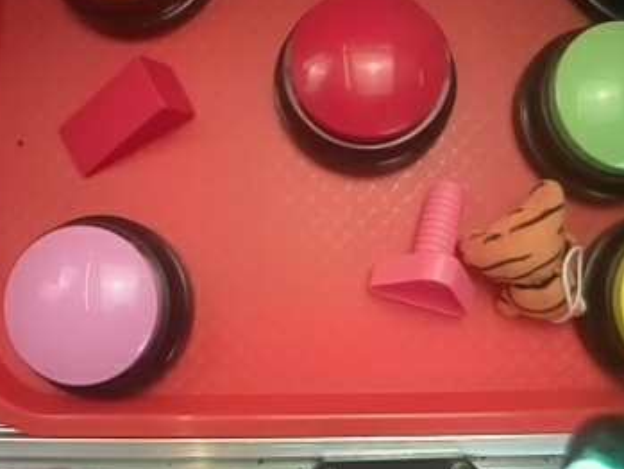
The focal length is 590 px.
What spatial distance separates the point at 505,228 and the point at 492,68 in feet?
0.307

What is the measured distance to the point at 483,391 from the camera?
0.275m

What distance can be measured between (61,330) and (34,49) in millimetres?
150

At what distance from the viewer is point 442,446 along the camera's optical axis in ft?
0.867

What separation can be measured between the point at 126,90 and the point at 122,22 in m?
0.040

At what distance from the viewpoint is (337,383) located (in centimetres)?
27.7

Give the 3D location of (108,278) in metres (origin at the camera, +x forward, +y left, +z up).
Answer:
(0.255, 0.087, -0.018)

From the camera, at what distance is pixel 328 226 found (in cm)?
28.8

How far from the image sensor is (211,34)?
0.306 meters

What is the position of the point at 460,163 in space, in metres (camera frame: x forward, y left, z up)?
(0.291, -0.073, 0.035)

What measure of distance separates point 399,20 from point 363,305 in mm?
129

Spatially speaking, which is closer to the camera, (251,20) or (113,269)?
(113,269)

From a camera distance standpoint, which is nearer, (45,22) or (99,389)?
(99,389)

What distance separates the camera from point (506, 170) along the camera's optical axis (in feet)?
0.951

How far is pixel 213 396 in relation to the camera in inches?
10.91

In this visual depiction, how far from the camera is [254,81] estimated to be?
0.990 feet

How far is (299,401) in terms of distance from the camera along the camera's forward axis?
10.76 inches

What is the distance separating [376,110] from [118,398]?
0.579ft

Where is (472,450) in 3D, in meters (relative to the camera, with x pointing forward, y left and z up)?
(0.264, -0.075, -0.100)

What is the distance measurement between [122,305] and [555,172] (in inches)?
8.20
